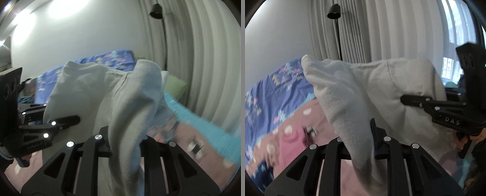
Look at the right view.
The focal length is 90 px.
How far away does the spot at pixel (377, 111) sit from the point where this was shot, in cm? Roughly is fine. 16 cm.
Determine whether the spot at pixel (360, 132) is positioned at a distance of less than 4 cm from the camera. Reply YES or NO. NO.
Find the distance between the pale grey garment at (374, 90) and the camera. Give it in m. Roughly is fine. 0.17 m.
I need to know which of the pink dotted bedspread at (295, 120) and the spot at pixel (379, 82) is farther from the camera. The pink dotted bedspread at (295, 120).
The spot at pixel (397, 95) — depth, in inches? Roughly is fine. 6 in.
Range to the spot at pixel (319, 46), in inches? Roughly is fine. 40 in.
